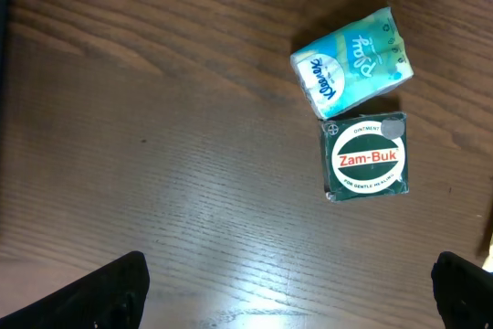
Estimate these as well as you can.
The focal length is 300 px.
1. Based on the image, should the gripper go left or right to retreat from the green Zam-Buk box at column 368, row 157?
left
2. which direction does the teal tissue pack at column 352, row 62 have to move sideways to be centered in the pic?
left
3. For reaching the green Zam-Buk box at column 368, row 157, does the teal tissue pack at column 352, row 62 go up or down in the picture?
down
